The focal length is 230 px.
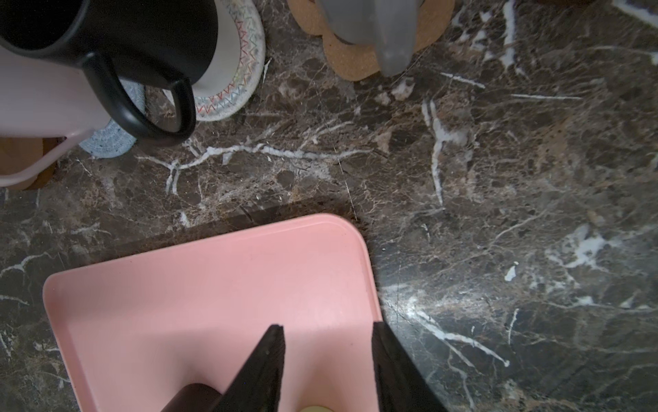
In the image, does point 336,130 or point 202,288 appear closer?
point 336,130

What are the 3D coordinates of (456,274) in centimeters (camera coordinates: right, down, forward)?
(9.7, 5.0, 17.6)

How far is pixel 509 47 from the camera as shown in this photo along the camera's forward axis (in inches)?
5.92

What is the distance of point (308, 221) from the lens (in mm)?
188

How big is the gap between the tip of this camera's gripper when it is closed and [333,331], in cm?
12.1

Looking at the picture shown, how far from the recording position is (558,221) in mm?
157

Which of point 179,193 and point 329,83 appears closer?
point 329,83

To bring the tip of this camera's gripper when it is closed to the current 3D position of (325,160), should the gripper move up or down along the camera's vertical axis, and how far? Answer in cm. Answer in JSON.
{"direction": "up", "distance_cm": 8.4}

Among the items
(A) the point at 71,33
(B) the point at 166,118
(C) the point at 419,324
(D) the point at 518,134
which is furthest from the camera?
(B) the point at 166,118

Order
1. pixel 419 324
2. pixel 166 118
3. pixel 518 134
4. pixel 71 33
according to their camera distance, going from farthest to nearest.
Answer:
1. pixel 166 118
2. pixel 419 324
3. pixel 518 134
4. pixel 71 33

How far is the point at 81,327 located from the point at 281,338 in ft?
1.133

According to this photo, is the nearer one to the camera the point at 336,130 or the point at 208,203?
the point at 336,130

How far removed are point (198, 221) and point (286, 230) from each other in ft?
0.301

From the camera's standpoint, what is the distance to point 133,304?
252mm

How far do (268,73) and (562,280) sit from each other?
0.856 ft

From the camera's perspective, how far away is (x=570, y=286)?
160mm

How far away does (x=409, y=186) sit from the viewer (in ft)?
0.576

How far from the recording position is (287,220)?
0.185 meters

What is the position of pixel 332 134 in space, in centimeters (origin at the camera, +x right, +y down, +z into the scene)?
(0.3, -5.2, 18.3)

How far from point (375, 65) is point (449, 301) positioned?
17.5 centimetres

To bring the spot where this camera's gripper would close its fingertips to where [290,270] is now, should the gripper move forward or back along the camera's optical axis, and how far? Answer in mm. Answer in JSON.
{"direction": "forward", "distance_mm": 110}

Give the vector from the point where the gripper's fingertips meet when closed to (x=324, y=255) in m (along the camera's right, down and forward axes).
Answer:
(-0.003, -0.010, 0.101)

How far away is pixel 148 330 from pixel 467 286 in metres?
0.320

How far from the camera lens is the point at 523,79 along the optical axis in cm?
15.1

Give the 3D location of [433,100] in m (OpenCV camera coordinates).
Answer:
(0.074, -0.069, 0.164)

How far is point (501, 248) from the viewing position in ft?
0.547

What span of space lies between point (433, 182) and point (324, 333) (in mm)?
151
